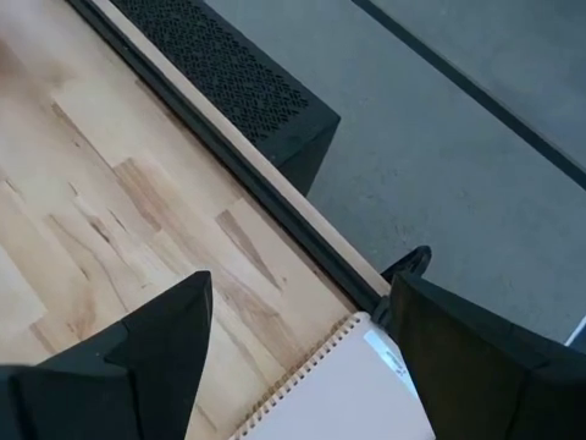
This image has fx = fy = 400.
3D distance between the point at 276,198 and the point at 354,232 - 39 in
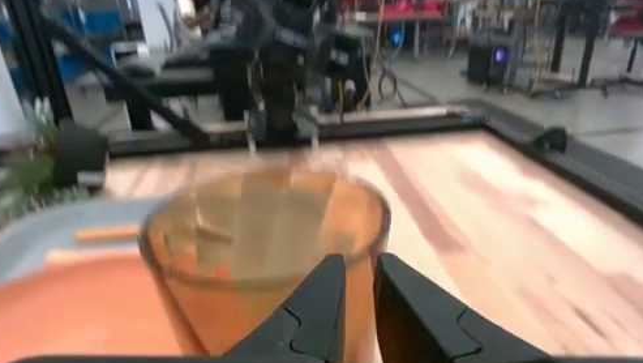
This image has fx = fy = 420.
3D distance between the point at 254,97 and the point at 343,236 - 23 in
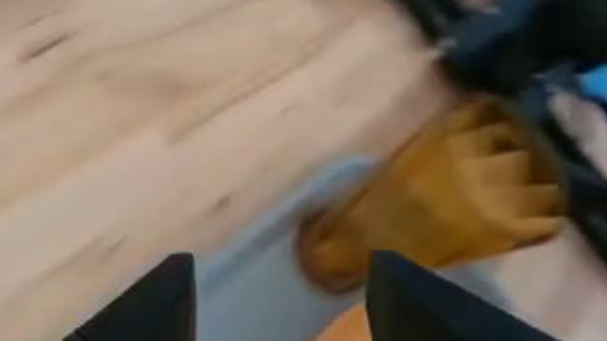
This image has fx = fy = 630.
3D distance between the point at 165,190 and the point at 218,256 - 2 in
